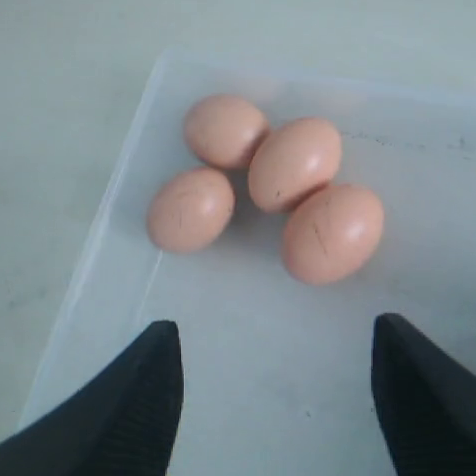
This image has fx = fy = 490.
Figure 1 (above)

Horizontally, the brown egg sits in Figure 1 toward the right.
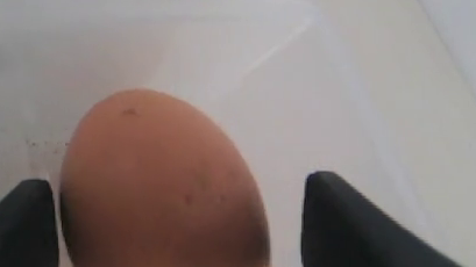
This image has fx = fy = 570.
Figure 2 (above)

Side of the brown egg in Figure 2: left.
